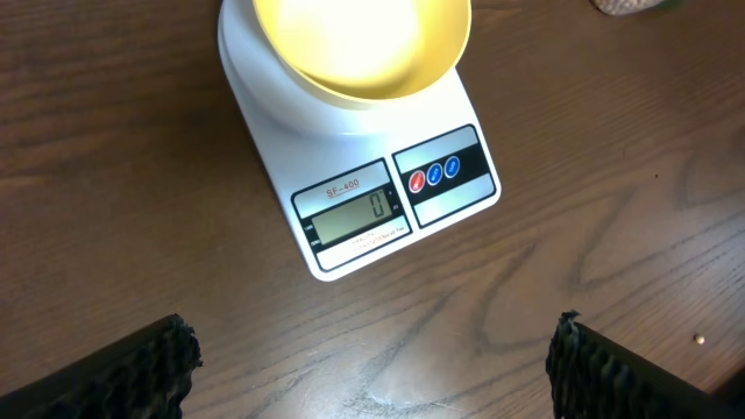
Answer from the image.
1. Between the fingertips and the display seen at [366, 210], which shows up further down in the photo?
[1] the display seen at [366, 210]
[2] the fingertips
2
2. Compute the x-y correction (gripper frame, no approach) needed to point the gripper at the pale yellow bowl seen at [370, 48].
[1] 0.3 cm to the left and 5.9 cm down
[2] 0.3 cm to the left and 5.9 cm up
2
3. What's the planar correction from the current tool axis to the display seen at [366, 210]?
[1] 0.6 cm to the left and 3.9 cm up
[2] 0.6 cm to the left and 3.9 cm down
2
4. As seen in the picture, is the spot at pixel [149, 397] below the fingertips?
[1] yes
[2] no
1
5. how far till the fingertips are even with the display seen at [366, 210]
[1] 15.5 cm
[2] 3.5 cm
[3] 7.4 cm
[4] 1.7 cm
1
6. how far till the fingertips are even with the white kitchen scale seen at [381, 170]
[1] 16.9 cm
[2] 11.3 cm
1
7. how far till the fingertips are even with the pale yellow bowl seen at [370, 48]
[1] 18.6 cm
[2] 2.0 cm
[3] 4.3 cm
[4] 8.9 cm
1
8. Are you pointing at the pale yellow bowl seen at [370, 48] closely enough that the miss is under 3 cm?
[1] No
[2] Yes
1
